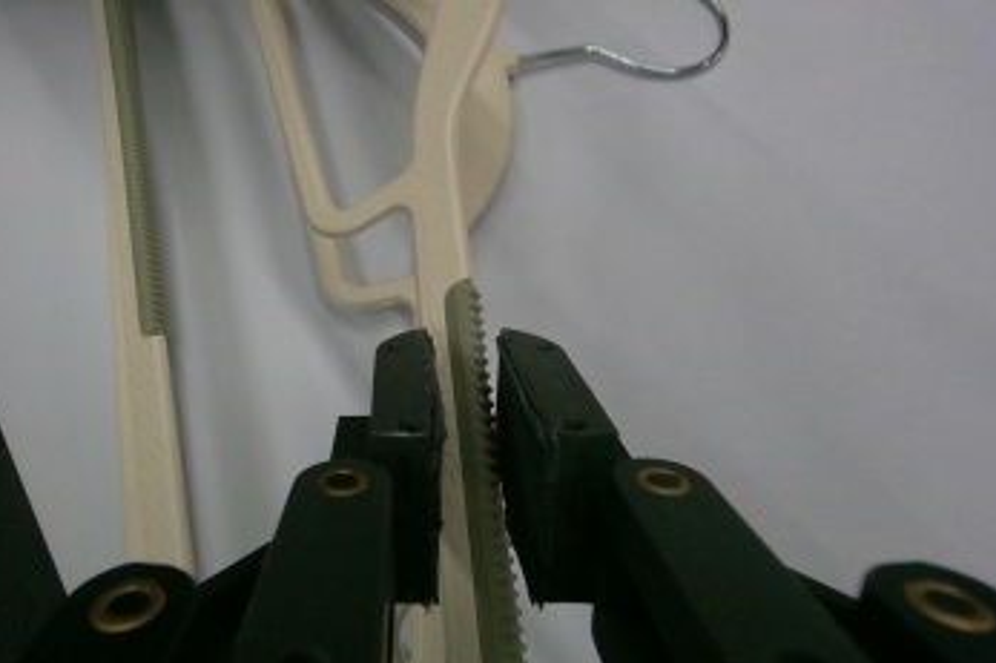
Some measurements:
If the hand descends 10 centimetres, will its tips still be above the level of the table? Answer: no
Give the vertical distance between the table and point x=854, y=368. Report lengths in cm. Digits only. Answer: 0.0
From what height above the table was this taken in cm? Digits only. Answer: 15.3
